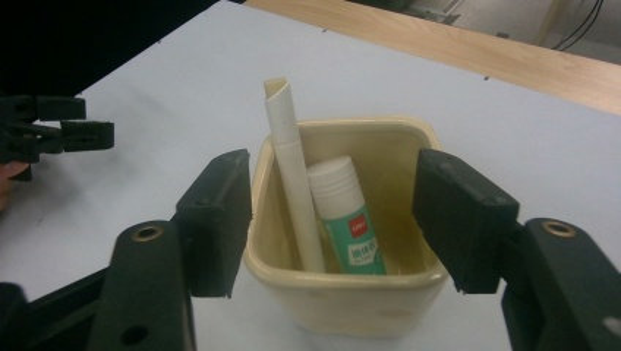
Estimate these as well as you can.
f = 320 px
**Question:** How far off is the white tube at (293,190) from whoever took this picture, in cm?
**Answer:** 15.3 cm

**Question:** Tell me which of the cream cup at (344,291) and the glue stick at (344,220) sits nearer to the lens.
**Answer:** the cream cup

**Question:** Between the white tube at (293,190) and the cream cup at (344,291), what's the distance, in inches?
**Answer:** 2.2 in

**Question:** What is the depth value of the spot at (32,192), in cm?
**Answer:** 30.9 cm

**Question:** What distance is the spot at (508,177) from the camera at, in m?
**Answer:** 0.247 m

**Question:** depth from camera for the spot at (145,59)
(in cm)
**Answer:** 42.6 cm

